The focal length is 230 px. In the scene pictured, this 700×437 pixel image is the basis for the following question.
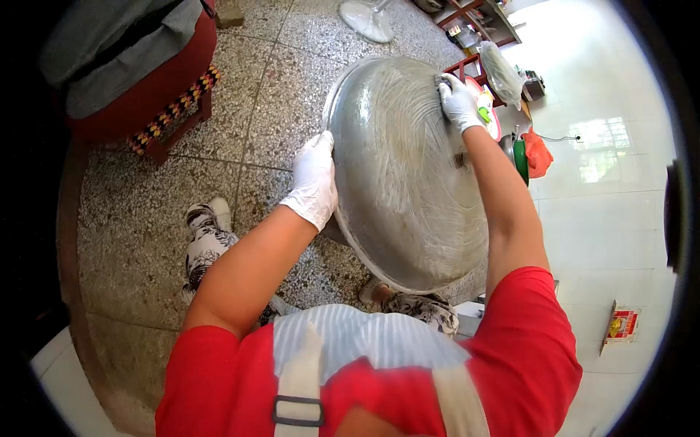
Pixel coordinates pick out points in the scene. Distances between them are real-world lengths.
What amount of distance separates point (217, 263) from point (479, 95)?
4.063 ft

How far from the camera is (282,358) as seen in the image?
0.566ft

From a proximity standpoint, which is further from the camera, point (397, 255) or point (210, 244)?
point (397, 255)

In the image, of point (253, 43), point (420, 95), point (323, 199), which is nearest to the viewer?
point (323, 199)

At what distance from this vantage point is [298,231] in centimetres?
25.7

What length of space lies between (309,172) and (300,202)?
1.59 inches

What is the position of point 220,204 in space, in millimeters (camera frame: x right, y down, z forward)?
(-383, -39, 640)

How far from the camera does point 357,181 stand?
0.30 metres

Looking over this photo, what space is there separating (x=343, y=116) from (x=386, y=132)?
68mm

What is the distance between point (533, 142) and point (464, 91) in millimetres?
833

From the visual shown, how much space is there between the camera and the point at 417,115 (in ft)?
1.10

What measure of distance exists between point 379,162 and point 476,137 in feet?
0.57

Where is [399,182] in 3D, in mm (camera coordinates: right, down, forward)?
(84, -49, 311)

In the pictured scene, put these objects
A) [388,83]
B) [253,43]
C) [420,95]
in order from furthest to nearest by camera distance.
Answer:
[253,43] → [420,95] → [388,83]

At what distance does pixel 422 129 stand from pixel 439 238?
186mm

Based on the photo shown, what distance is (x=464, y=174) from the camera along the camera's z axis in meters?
0.40

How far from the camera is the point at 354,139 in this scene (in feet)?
0.98

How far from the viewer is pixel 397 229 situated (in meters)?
0.32

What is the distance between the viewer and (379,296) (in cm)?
81.2

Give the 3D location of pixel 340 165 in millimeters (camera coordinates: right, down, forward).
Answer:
(0, -73, 313)

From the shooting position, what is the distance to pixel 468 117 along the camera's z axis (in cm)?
31.2

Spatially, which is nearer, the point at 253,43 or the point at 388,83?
the point at 388,83

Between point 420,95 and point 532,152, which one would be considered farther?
point 532,152
